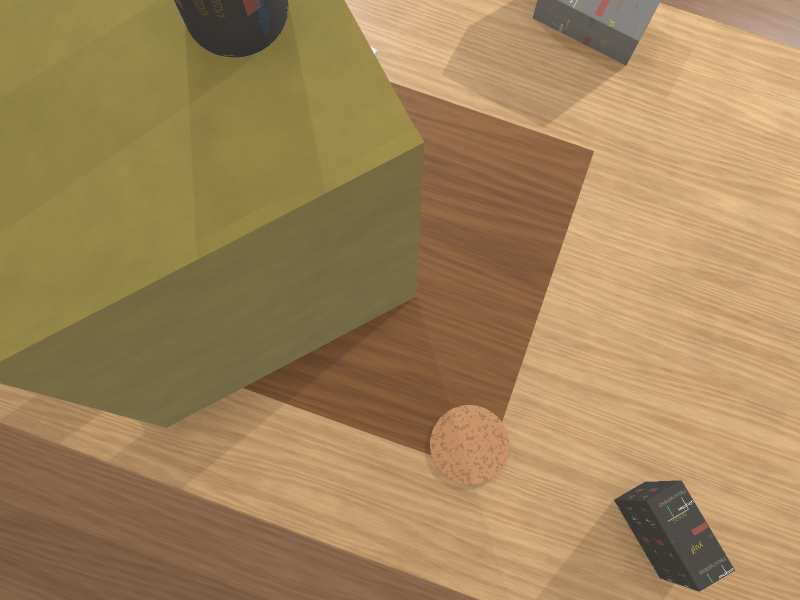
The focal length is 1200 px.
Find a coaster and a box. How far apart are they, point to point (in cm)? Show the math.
Coaster: pixel (469, 444), depth ~ 129.6 cm
Box: pixel (674, 534), depth ~ 111.1 cm
Gap in the image plane ~ 18.9 cm
Depth gap = 129.6 - 111.1 = 18.5 cm
Distance = sqrt(gap in the image plane**2 + depth gap**2) = sqrt(18.9**2 + 18.5**2) = 26.4 cm
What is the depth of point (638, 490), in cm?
124.2
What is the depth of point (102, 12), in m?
0.76
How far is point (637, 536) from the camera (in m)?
1.27
